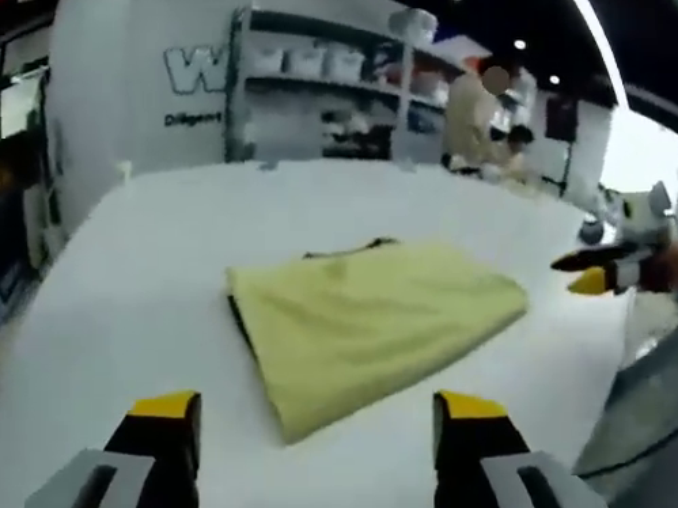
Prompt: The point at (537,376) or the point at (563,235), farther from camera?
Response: The point at (563,235).

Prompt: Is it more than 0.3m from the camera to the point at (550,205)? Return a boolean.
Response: True

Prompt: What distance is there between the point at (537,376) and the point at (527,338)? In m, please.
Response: 0.043m.

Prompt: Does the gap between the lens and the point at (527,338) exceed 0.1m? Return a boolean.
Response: True

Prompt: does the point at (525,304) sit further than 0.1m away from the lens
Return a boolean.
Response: True

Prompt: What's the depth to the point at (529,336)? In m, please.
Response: 0.232m.

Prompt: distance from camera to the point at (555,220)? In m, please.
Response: 0.697m.

